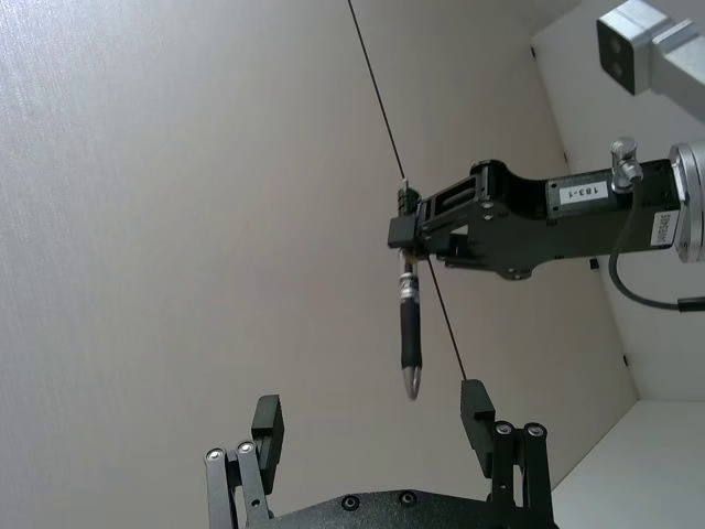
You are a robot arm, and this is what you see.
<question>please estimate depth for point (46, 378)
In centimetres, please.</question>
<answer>Point (46, 378) is at a depth of 29.4 cm.</answer>
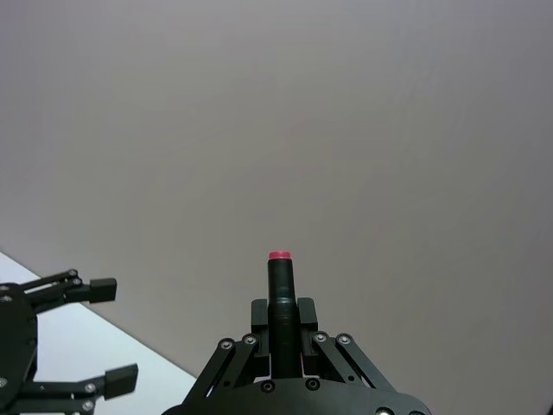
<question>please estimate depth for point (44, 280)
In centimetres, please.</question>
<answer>Point (44, 280) is at a depth of 24.5 cm.</answer>
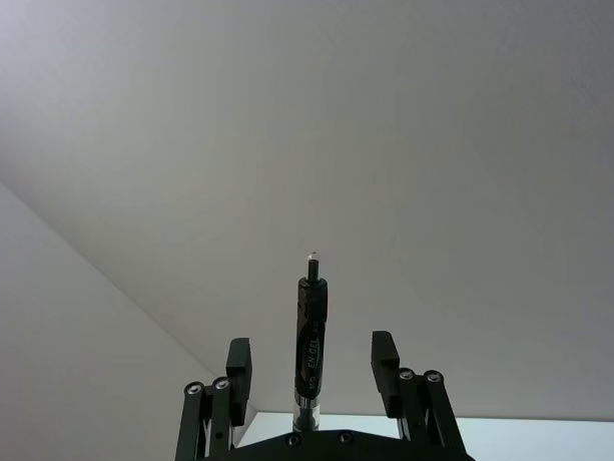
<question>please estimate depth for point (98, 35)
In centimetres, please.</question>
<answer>Point (98, 35) is at a depth of 35.4 cm.</answer>
